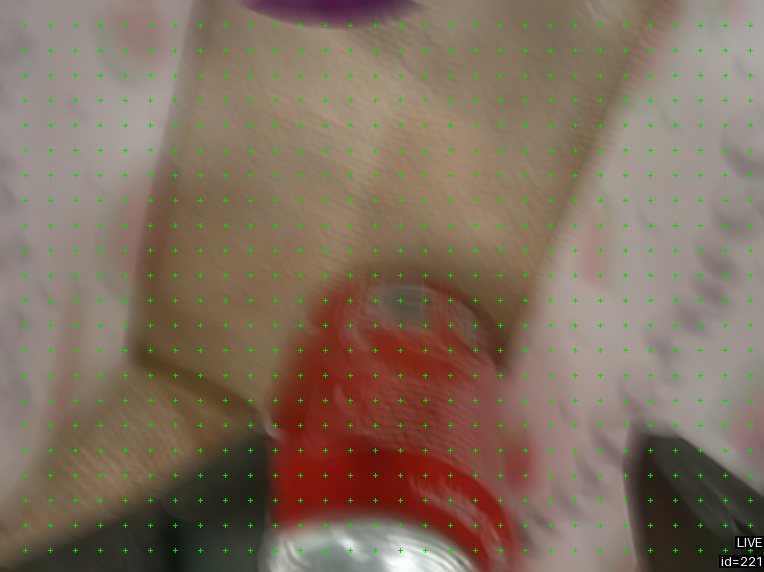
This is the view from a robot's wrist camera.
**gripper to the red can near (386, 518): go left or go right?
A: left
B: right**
A

